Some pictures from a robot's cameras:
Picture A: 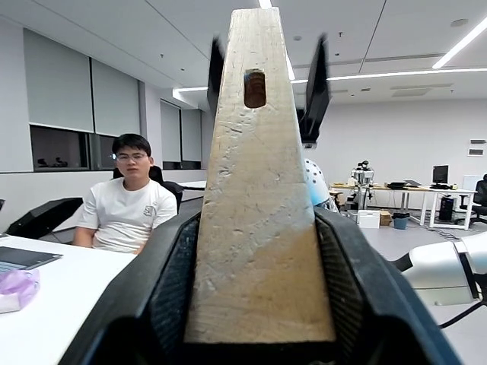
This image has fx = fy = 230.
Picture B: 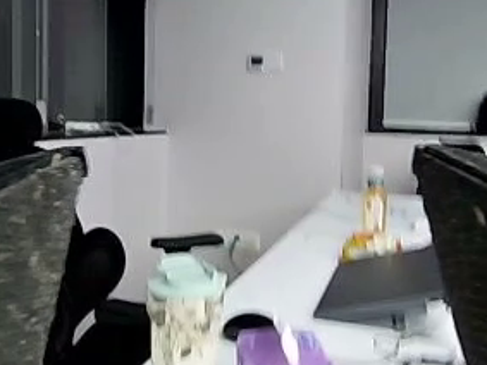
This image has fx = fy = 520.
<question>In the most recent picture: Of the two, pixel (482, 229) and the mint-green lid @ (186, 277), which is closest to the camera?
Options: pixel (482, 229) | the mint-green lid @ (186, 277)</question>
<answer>pixel (482, 229)</answer>
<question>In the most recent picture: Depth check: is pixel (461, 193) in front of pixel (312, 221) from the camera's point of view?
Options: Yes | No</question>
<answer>Yes</answer>
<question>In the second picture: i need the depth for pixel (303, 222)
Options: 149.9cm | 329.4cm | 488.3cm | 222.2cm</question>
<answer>149.9cm</answer>
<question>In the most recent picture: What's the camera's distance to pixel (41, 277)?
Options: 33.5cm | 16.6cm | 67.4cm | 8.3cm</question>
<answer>8.3cm</answer>
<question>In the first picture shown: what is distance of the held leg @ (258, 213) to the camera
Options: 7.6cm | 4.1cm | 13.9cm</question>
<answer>7.6cm</answer>
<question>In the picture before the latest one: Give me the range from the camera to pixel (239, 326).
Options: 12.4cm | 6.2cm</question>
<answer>6.2cm</answer>
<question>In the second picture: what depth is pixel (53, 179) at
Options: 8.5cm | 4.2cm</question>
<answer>8.5cm</answer>
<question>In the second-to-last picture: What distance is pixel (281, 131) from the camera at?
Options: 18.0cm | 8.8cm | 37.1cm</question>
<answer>8.8cm</answer>
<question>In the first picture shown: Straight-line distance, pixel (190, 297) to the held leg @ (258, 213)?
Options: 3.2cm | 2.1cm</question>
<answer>3.2cm</answer>
